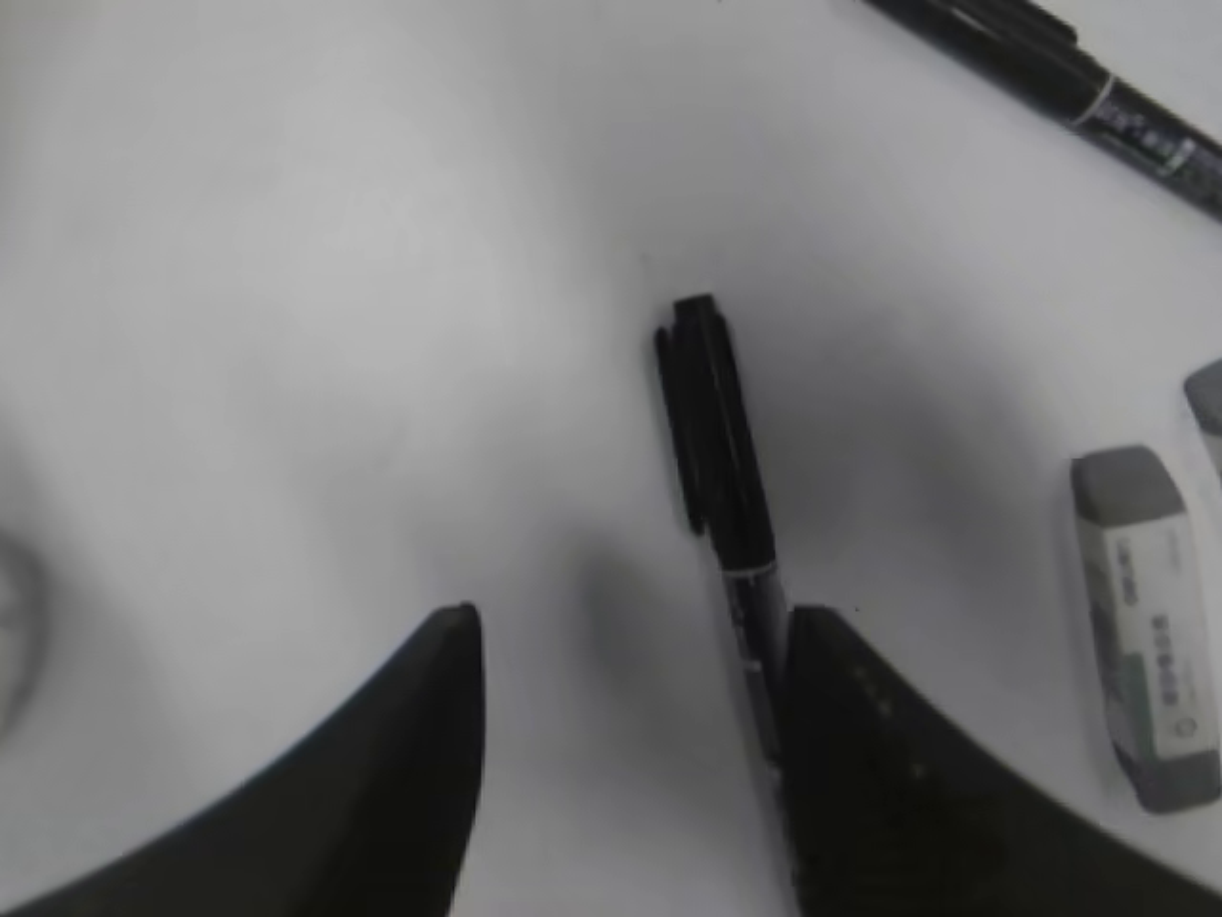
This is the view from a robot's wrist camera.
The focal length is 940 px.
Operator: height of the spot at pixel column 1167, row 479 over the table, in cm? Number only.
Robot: 0.0
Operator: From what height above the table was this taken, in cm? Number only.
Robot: 17.2
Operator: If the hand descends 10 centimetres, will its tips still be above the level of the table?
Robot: No
